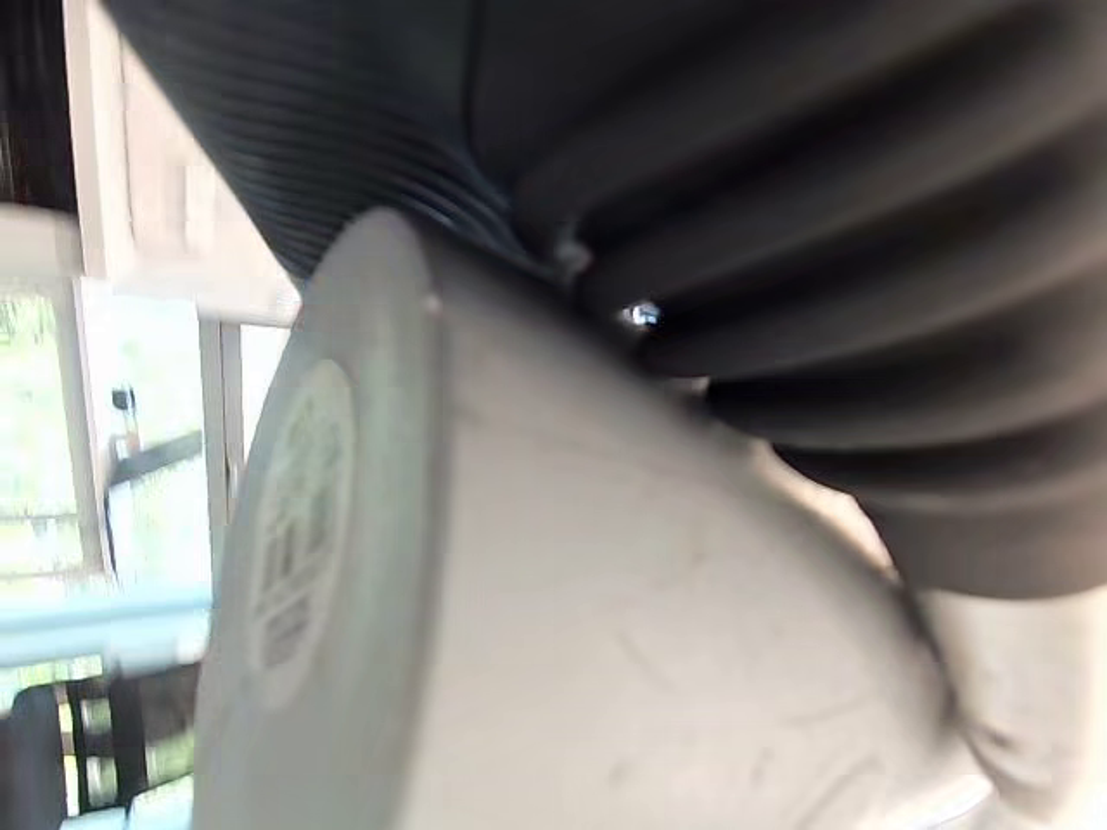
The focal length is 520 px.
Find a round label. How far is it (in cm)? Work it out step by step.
Position in the image: (301, 517)
Opposite edges: (278, 705), (321, 360)
Size in pixels = sqrt((321 - 278)**2 + (705 - 360)**2) = 348 px
True size ~ 4.4 cm
Distance = focal length * true size / size in pixels = 520 * 4.4 / 348 = 6.6 cm
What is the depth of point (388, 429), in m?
0.056
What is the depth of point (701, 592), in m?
0.061
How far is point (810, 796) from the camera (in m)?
0.063
